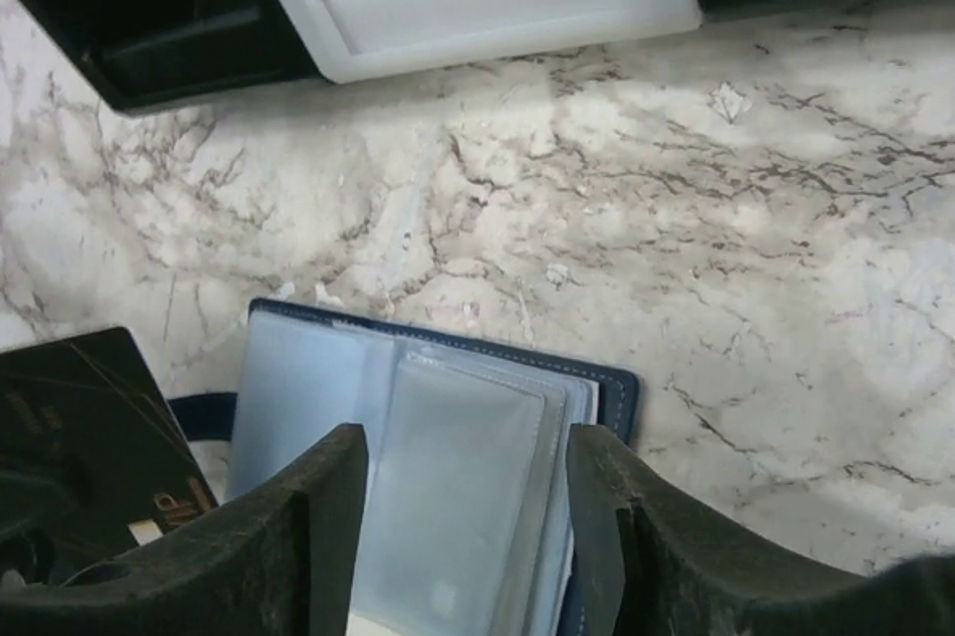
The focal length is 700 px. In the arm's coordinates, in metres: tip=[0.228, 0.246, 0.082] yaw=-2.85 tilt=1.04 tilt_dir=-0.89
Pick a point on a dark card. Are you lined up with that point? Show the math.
Dark card: pixel (62, 393)
Where the gripper would land if lowered straight down: (605, 421)
Gap right in the image ≈ -0.126 m
Gap up in the image ≈ 0.009 m
Image right, in the arm's axes = (cos(yaw), sin(yaw)) = (cos(-2.85), sin(-2.85)) = (-0.958, -0.287)
Image up, in the arm's axes = (-sin(yaw), cos(yaw)) = (0.287, -0.958)
Move = gap right × image right + gap up × image up = -0.126 × (-0.958, -0.287) + 0.009 × (0.287, -0.958) = (0.123, 0.028) m
New position = tip + move = (0.228, 0.246) + (0.123, 0.028) = (0.351, 0.274) m
Distance to move = √(0.123² + 0.028²) = 0.126 m
Lined up (within 0.02 m)? 0.126 ≥ 0.02, so no
